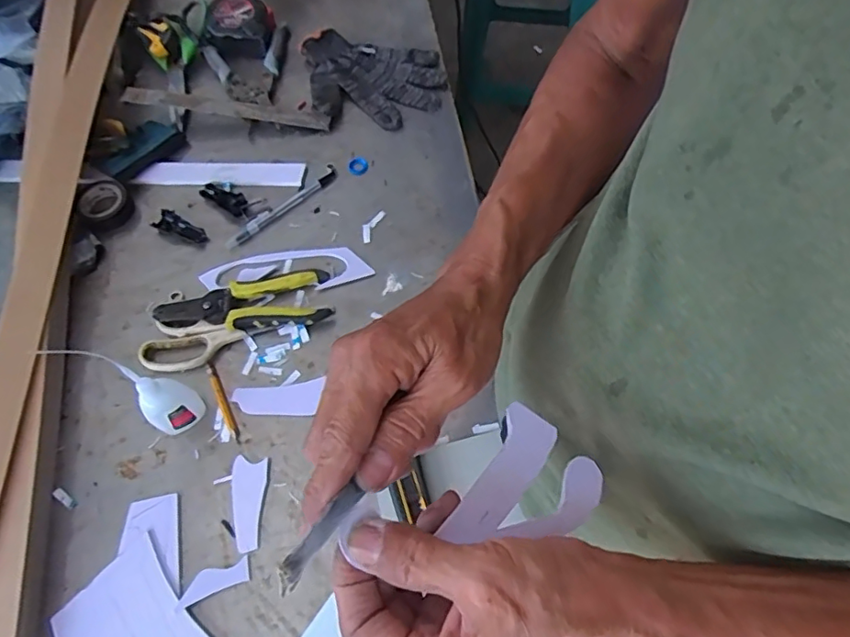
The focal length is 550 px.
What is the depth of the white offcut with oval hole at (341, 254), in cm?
59.6
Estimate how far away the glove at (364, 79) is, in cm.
71.6
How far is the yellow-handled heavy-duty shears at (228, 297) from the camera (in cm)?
57.1
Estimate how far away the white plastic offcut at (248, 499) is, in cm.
49.2
